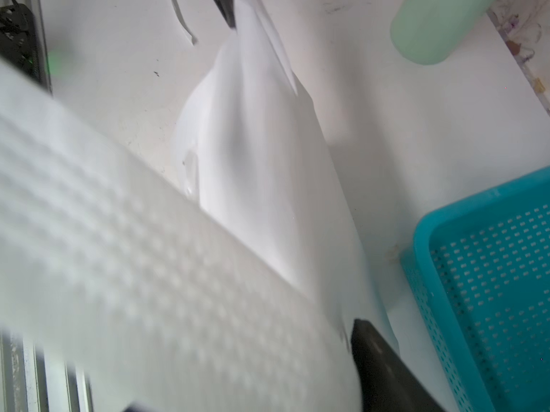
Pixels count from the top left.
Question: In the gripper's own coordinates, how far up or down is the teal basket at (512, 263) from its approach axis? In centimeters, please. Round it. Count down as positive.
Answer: +13

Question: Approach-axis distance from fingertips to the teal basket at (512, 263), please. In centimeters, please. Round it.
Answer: 19

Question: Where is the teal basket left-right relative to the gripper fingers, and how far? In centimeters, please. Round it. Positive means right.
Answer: +30

